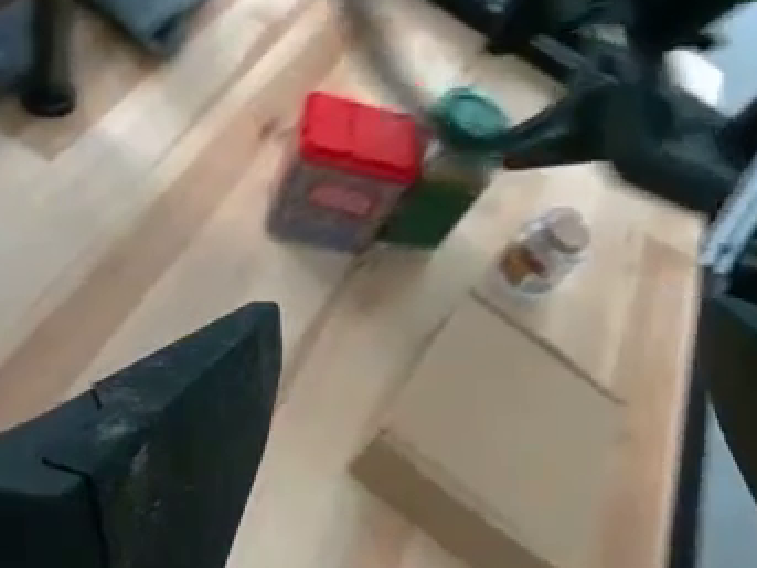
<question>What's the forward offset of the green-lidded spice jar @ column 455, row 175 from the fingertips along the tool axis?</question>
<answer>27.5 cm forward.</answer>
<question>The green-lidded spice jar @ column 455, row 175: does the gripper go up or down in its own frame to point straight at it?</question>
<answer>Down.</answer>
